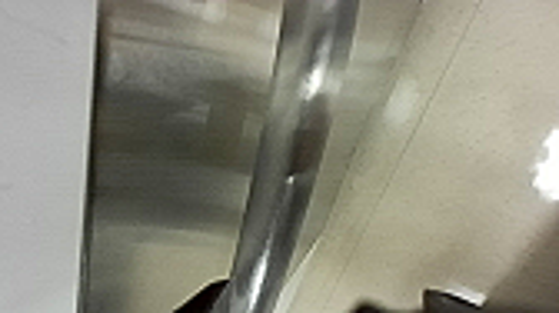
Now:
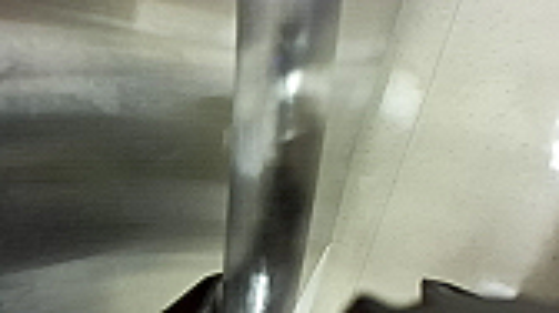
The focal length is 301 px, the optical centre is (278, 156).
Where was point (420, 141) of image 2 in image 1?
[416, 149]
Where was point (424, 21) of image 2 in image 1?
[434, 35]
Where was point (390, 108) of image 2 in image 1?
[393, 113]
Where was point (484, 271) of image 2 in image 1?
[459, 275]
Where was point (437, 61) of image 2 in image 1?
[442, 75]
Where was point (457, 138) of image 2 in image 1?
[451, 150]
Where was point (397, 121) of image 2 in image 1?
[397, 127]
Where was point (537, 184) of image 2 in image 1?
[518, 201]
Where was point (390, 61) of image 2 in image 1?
[398, 69]
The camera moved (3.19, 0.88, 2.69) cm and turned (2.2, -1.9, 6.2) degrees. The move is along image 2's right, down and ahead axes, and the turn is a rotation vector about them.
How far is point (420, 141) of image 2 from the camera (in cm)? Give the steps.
Match in image 1: (416, 149)
Lens distortion: small
Without the rotation = (416, 149) rotated by (-2.2, 1.9, -6.2) degrees = (427, 145)
Disparity in x = 427 - 420 = 7 px, too small to triangulate
Estimated depth ≈ 77.3 cm
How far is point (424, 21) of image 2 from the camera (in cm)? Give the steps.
Match in image 1: (434, 35)
Lens distortion: small
Without the rotation = (434, 35) rotated by (-2.2, 1.9, -6.2) degrees = (431, 30)
Disparity in y = 30 - 21 = 9 px, too small to triangulate
Estimated depth ≈ 72.4 cm
